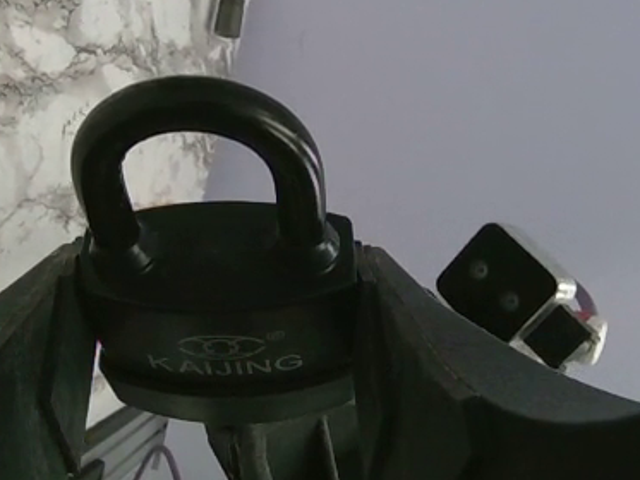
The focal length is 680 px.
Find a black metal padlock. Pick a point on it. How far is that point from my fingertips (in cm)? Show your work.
Where the fingertips would meet: pixel (224, 261), depth ~ 14.9 cm
Black metal padlock: pixel (220, 304), depth ~ 11.7 cm
Ahead = object depth - fingertip depth = 11.7 - 14.9 = -3.2 cm
Right of the fingertips ~ 0.1 cm
Down from the fingertips ~ 0.3 cm
Distance = sqrt(ahead**2 + right**2 + down**2) = sqrt((-3.2)**2 + 0.1**2 + 0.3**2) = 3.2 cm
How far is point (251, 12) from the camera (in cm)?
88.6
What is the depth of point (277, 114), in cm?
10.3
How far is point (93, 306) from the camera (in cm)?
12.4
